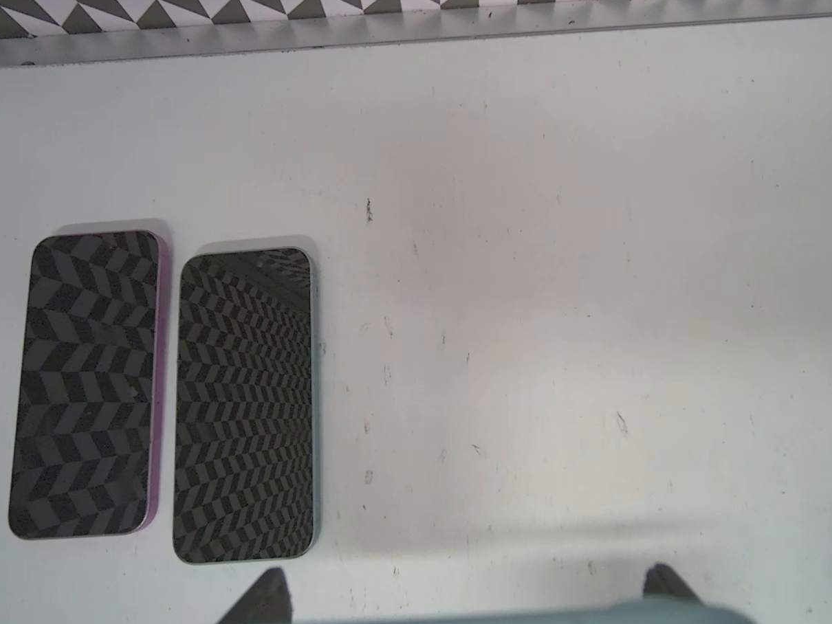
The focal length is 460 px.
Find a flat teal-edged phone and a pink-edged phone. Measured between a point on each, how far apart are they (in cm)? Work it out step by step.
Flat teal-edged phone: at (241, 406), depth ~ 23.8 cm
Pink-edged phone: at (84, 383), depth ~ 24.3 cm
Difference in the image plane ~ 8.6 cm
Depth difference = 24.3 - 23.8 = 0.5 cm
Straight-line distance = sqrt(difference in the image plane**2 + depth difference**2) = sqrt(8.6**2 + 0.5**2) = 8.6 cm
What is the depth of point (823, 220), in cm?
25.7
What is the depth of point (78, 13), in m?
0.296
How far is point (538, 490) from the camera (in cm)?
23.4
